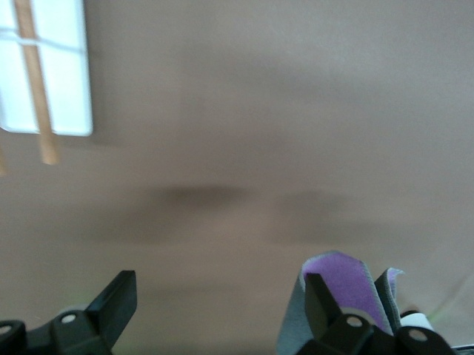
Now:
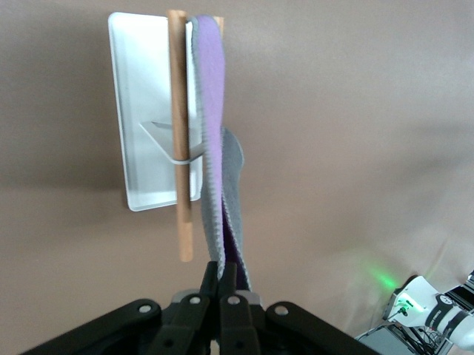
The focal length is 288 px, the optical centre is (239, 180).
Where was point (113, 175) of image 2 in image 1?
out of view
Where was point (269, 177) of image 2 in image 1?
[186, 132]
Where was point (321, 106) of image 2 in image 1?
[256, 55]
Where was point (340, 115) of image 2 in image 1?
[286, 72]
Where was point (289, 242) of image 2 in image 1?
[221, 220]
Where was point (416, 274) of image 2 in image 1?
[416, 309]
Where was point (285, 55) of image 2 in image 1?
out of view
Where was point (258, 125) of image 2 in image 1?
[164, 62]
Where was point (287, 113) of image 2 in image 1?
[206, 54]
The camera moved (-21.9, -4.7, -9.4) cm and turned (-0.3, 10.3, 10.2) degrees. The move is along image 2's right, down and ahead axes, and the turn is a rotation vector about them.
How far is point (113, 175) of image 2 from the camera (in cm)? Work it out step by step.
Match in image 1: out of view, so can't triangulate
Depth by eye: about 36.6 cm
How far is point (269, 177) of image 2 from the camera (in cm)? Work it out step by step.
Match in image 1: (186, 132)
Lens distortion: small
Without the rotation = (186, 132) rotated by (0.3, -10.3, -10.2) degrees = (122, 143)
Disparity in x = 122 - 269 = -147 px
Pixels from centre = 122 - 239 = -117 px
Depth = (focal length * move right - pixels from centre * move ahead) / disparity = (288 * (-21.9) - (-117) * (-9.4)) / (-147) = (-6307.2 - 1099.8) / (-147) = -7407 / (-147) = 50.4 cm
